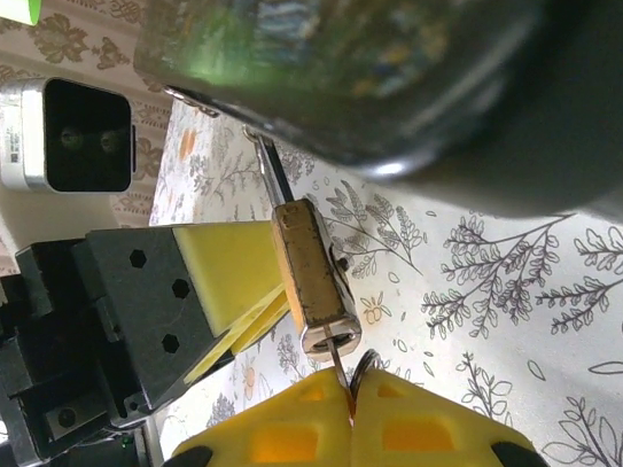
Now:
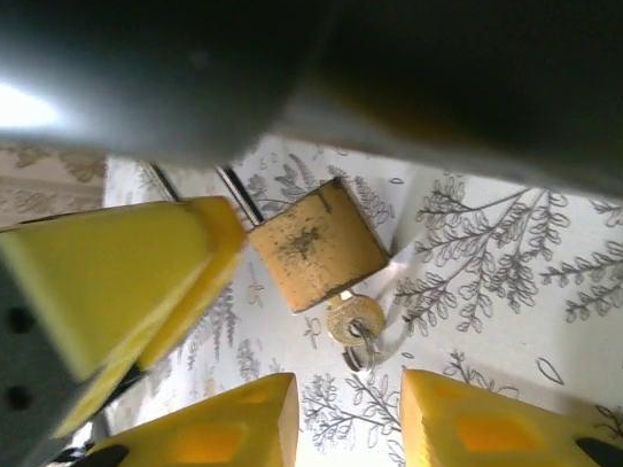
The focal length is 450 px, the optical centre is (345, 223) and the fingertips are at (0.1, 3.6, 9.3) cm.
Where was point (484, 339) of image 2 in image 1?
[490, 343]
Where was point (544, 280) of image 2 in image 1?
[537, 301]
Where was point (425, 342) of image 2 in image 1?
[443, 344]
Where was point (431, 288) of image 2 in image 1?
[452, 301]
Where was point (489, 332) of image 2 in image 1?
[493, 338]
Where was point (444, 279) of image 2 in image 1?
[462, 295]
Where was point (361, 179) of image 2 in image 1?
[402, 209]
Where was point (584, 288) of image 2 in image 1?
[565, 309]
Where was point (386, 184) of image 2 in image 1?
[421, 215]
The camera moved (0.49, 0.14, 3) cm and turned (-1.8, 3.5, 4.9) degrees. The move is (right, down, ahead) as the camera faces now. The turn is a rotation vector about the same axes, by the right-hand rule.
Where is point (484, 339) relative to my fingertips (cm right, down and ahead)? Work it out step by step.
In image 1: (490, 343)
Lens distortion: small
With the camera's turn undone = (490, 343) rotated by (1.8, -3.5, -4.9) degrees = (468, 315)
Shift in y = 315 - 339 = -24 px
Pixels from centre = 315 - 223 = 92 px
Depth = (focal length · move down - pixels from centre · move ahead) / shift = (450 · 0.14 - 92 · 3) / (-24) = (63 - 276) / (-24) = -213 / (-24) = 8.9 cm
Right of the camera = (x - centre x) · depth / focal length = (484 - 345) · 8.9 / 450 = 2.7 cm
Down from the camera = (y - centre y) · depth / focal length = (339 - 223) · 8.9 / 450 = 2.3 cm
From the fingertips = (right, down, depth) - fingertips = (2.7, 2.3, 8.9) - (0.1, 3.6, 9.3) = (2.6, -1.3, -0.4) cm
If I closed now, would that point be between the fingertips? maybe
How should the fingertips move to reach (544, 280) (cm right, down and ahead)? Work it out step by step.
In image 1: (537, 301)
Lens distortion: small
With the camera's turn undone = (537, 301) rotated by (1.8, -3.5, -4.9) degrees = (510, 270)
Shift in x = 510 - 544 = -34 px
Pixels from centre = 510 - 345 = 165 px
Depth = (focal length · move right - pixels from centre · move ahead) / shift = (450 · 0.49 - 165 · 3) / (-34) = (220.5 - 495) / (-34) = -274.5 / (-34) = 8.1 cm
Right of the camera = (x - centre x) · depth / focal length = (544 - 345) · 8.1 / 450 = 3.6 cm
Down from the camera = (y - centre y) · depth / focal length = (280 - 223) · 8.1 / 450 = 1.0 cm
From the fingertips = (right, down, depth) - fingertips = (3.6, 1.0, 8.1) - (0.1, 3.6, 9.3) = (3.5, -2.6, -1.2) cm
If I closed now, would that point be between the fingertips? no
